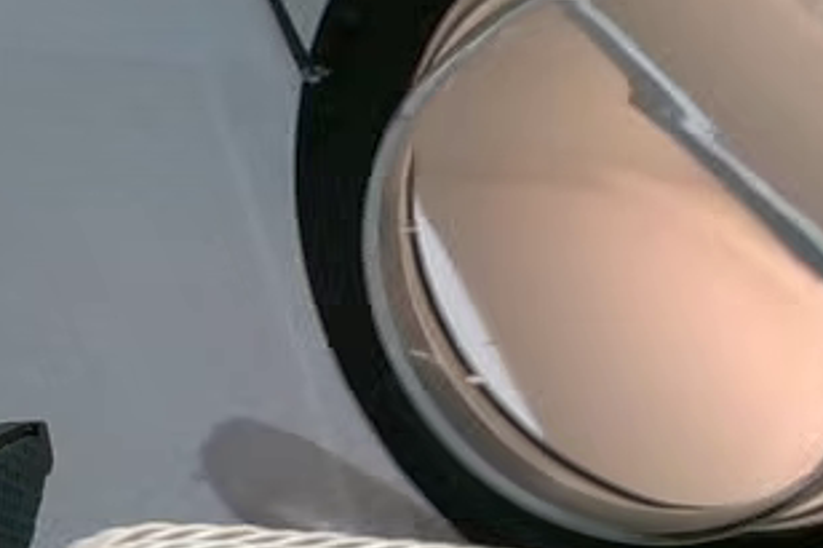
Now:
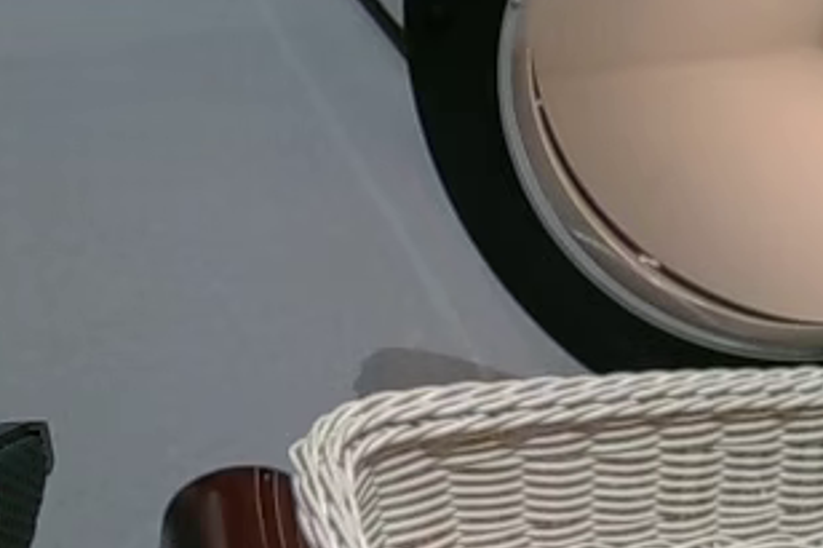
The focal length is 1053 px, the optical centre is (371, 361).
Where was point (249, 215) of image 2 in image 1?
[135, 254]
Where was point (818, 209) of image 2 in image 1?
[650, 392]
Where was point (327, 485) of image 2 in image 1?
out of view
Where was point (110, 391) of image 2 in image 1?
out of view
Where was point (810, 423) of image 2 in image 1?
out of view
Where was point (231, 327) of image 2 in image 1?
[88, 366]
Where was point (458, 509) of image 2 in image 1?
out of view
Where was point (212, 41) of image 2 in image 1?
[139, 69]
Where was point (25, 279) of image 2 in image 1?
out of view
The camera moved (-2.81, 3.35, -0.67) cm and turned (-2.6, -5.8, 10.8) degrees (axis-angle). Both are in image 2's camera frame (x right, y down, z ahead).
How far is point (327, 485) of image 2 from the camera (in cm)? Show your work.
In image 1: out of view, so can't triangulate
Depth by eye ~ 29.4 cm
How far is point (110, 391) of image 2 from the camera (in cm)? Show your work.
In image 1: out of view, so can't triangulate
Depth by eye ~ 92.9 cm
